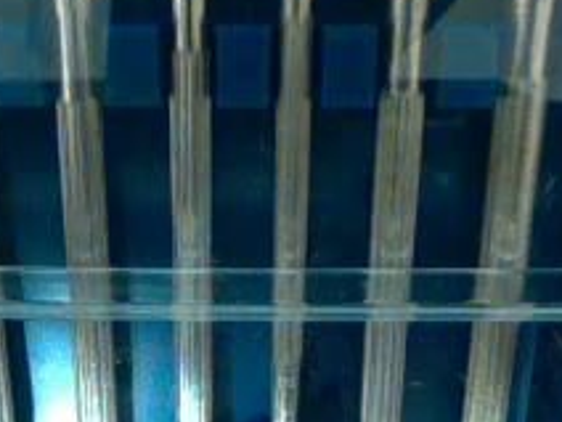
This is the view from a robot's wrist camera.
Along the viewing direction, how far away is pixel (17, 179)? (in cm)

7.2 centimetres

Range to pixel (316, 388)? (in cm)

7.9 centimetres

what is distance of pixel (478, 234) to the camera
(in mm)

75 millimetres

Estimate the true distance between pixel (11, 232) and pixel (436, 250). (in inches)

1.4 inches

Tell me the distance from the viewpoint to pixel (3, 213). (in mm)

73 millimetres

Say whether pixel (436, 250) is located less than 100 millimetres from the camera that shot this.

Yes

